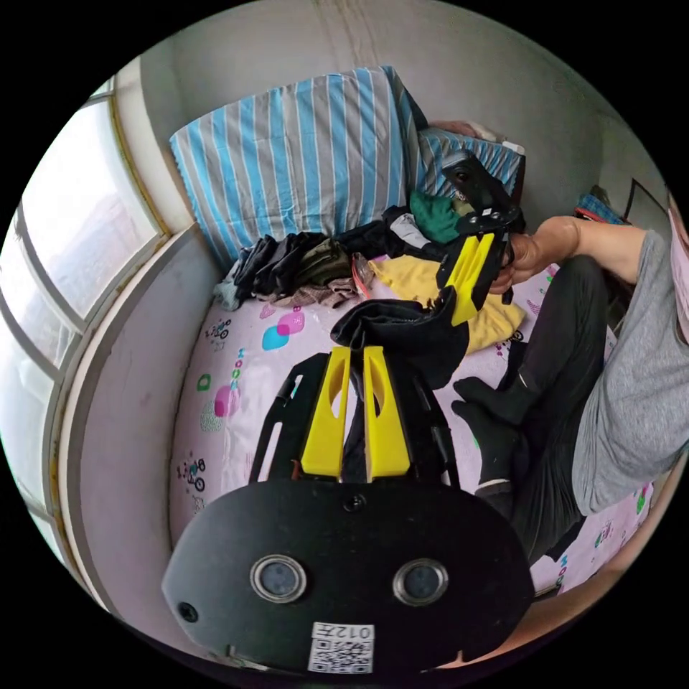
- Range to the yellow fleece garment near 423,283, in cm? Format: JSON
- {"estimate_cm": 93}
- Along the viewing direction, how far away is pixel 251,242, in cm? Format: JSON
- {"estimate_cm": 124}
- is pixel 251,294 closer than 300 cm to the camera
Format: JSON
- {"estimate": true}
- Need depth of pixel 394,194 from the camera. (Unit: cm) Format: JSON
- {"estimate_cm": 108}
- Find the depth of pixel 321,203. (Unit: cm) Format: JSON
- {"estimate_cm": 110}
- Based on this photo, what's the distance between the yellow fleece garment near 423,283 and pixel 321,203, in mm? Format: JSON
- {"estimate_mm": 839}
